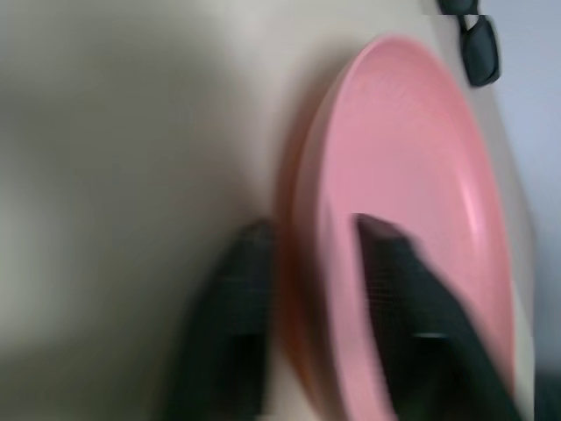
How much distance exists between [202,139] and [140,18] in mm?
34

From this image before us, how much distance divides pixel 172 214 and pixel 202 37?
0.057 m

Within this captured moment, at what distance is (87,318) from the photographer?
70 mm

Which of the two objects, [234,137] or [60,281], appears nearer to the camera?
[60,281]

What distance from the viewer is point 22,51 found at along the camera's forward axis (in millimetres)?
68

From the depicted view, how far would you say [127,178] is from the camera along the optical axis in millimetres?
80

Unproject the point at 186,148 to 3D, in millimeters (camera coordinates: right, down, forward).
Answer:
(-24, -16, 93)

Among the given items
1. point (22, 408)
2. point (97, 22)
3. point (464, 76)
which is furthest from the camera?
point (464, 76)

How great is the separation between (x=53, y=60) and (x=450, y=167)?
0.682 feet

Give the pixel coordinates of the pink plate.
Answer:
[412,202]

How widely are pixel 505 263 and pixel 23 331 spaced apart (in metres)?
0.238

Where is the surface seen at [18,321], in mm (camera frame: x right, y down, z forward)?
(-46, 20, 61)

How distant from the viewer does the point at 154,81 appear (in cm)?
9.0

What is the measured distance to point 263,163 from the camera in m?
0.113

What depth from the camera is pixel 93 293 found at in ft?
0.231

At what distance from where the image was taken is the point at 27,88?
68 mm

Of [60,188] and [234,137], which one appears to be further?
[234,137]

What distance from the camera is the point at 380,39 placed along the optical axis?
0.135 meters
